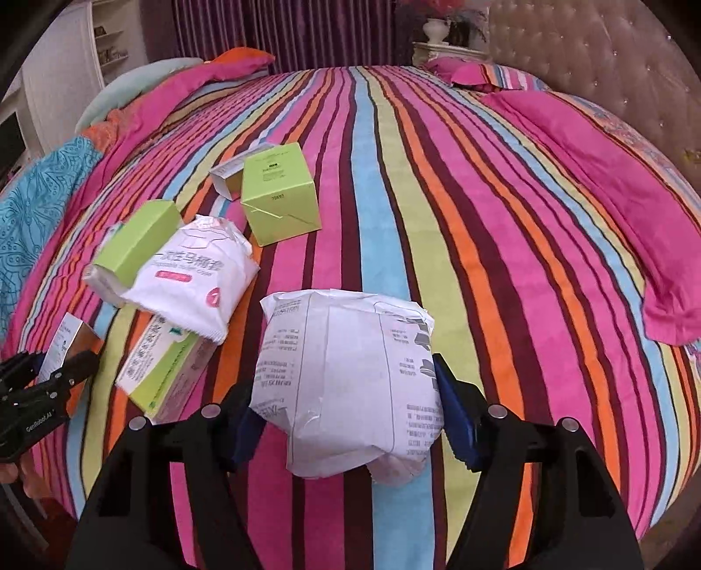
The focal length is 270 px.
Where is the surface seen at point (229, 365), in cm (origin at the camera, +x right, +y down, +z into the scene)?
(-8.0, 4.9, 15.6)

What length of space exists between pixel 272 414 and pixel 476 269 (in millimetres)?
176

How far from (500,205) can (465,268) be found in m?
0.110

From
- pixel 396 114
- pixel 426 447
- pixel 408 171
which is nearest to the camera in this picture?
pixel 426 447

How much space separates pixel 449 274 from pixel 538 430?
0.139 metres

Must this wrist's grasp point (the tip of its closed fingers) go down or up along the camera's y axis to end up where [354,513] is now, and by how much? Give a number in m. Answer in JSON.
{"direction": "down", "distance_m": 0.079}

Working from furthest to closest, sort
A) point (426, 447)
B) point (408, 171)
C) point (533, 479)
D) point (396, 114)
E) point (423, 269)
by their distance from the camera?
point (396, 114)
point (408, 171)
point (423, 269)
point (533, 479)
point (426, 447)

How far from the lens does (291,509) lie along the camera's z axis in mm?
104

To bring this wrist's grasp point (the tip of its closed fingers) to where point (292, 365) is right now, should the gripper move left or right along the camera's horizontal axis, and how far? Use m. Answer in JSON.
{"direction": "left", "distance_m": 0.022}

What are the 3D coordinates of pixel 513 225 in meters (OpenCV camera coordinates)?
(0.153, -0.061, 0.221)

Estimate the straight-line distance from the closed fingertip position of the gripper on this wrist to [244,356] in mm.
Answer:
78

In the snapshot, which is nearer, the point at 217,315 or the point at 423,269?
the point at 217,315

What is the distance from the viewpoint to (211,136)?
41.9cm

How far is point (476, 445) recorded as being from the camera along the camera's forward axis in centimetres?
6.3

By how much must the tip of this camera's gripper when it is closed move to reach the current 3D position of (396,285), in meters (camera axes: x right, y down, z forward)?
(0.028, -0.039, 0.057)

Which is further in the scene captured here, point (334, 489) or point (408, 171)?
point (408, 171)

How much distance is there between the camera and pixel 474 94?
0.571m

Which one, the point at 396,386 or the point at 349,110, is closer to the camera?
the point at 396,386

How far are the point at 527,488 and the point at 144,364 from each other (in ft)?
0.813

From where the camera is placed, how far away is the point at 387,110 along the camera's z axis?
426 mm

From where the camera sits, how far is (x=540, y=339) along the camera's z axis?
0.153m

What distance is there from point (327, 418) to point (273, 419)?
0.017 metres

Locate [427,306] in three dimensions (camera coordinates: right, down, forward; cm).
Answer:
(4.9, 1.1, 17.5)

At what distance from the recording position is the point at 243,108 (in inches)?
21.35

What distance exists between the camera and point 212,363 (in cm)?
15.7

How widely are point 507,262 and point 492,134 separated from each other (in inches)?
12.84

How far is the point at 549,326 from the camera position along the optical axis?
0.158 m
